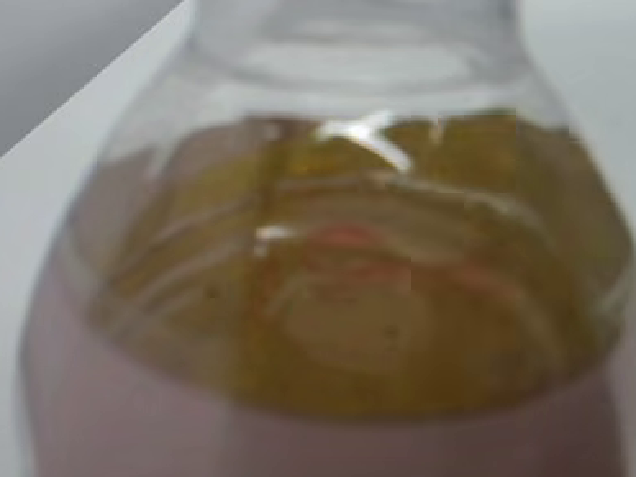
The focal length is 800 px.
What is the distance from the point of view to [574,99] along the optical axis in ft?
1.29

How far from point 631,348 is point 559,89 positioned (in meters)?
0.17

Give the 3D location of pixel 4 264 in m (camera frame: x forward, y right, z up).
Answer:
(0.425, -0.166, -0.014)

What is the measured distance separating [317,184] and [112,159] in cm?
13.7

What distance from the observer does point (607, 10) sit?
44.8 cm

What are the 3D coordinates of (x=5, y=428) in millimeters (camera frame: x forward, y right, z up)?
(325, -126, -77)

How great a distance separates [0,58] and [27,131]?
56 millimetres

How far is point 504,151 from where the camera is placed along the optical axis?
0.39 m

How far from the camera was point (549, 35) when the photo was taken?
1.463ft

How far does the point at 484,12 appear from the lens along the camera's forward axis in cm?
48.6

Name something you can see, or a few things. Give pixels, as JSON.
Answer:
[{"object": "bottle", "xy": [346, 371]}]

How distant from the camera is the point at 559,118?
15.18 inches

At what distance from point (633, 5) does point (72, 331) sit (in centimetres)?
33.8

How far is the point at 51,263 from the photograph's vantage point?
408mm

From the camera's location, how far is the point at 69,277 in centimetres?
38.9
